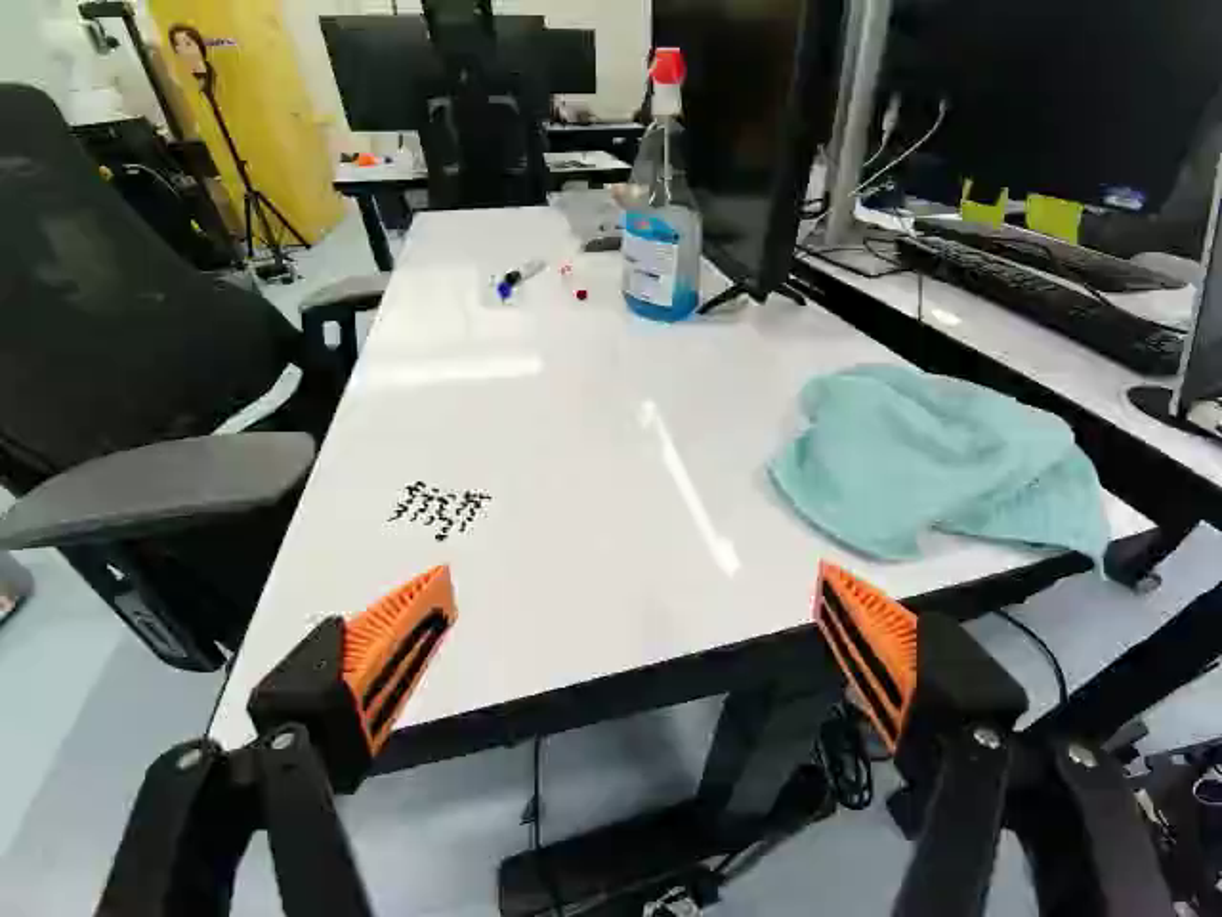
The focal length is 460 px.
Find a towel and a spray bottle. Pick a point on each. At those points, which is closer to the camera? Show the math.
Towel: pixel (936, 465), depth ≈ 32.7 cm
Spray bottle: pixel (663, 213), depth ≈ 52.7 cm
Depths: 32.7 < 52.7
Closer to the camera: towel
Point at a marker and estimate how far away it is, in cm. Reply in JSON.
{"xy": [518, 281], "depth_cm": 69.5}
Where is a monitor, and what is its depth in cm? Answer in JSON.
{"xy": [749, 134], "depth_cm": 49.6}
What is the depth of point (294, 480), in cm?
34.7
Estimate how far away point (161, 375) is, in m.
0.510
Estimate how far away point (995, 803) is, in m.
0.090
